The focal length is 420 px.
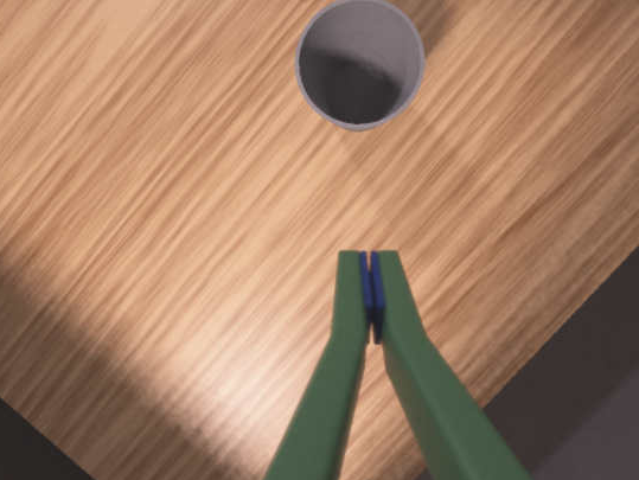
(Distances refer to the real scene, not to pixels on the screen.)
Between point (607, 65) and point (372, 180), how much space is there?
229mm

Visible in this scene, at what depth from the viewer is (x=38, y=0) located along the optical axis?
39.3 centimetres

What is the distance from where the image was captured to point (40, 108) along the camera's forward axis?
402mm

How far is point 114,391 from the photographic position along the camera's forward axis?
42.0 centimetres

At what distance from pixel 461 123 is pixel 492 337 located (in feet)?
0.65

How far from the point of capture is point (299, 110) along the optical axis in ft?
1.25

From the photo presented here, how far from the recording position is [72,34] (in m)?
0.39

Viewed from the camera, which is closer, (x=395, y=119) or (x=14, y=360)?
(x=395, y=119)

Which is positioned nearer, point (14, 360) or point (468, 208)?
point (468, 208)

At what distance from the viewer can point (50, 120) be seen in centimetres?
40.2

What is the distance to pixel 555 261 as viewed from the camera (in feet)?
1.23

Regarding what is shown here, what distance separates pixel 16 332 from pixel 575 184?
54.4 centimetres

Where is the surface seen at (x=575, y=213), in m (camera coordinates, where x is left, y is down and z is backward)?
(-0.231, -0.024, -0.370)

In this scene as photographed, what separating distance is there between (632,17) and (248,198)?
0.38 meters

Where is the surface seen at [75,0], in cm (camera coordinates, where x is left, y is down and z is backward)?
(22.4, -22.1, -39.0)

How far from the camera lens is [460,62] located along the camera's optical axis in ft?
1.20
